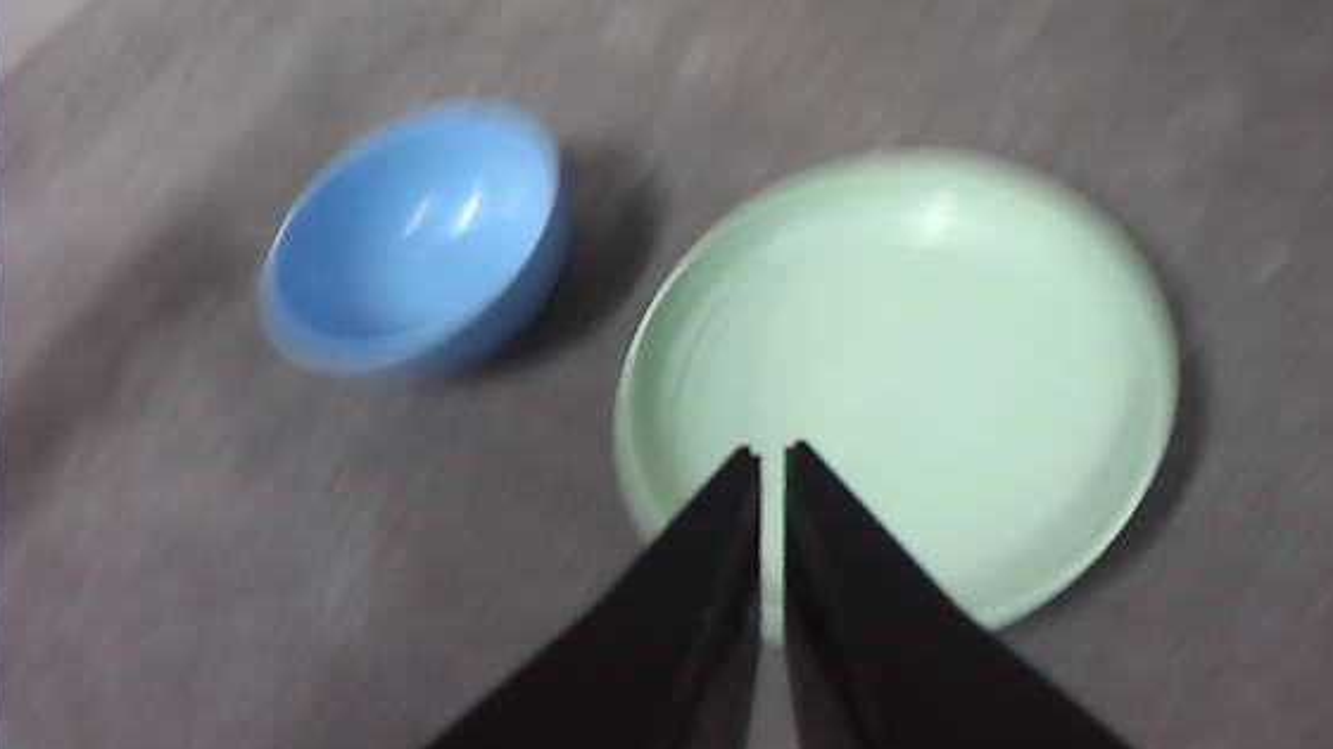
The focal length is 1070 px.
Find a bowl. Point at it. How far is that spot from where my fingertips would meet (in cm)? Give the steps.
Where the fingertips would meet: at (776, 480), depth: about 12.3 cm
Bowl: at (417, 241), depth: about 51.4 cm
Forward = object depth - fingertip depth = 51.4 - 12.3 = 39.1 cm
Right of the fingertips: about -16.9 cm
Down from the fingertips: about -2.1 cm
Total distance = sqrt(forward^2 + right^2 + down^2) = sqrt(39.1^2 + (-16.9)^2 + (-2.1)^2) = 42.6 cm
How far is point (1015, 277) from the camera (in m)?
0.42
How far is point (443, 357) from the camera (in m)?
0.43
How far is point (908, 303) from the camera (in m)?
0.43
